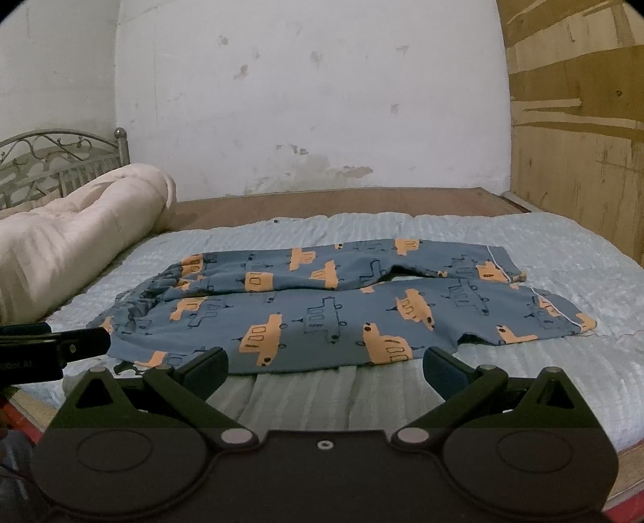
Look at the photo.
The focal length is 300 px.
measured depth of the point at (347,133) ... 1.37 m
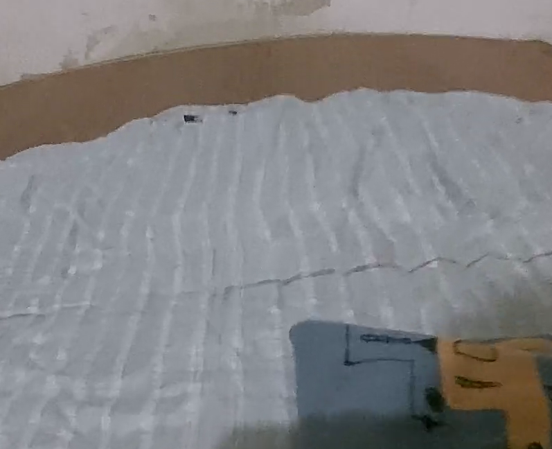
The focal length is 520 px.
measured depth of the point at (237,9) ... 1.20 m
